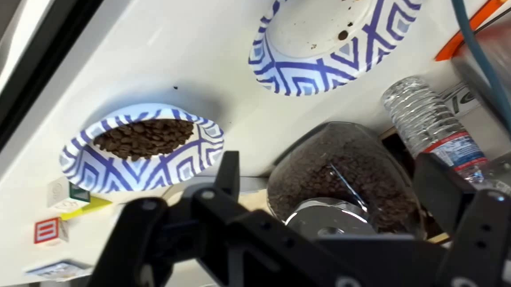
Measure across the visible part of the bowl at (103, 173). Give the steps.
Actual size ≈ 14.7 cm
Opposite edges: (60, 163), (222, 131)
Size in the image = sqrt((222 - 60)^2 + (163 - 131)^2) = 165 px
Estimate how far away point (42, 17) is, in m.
0.24
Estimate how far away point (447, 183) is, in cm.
13.1
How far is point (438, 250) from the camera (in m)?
0.09
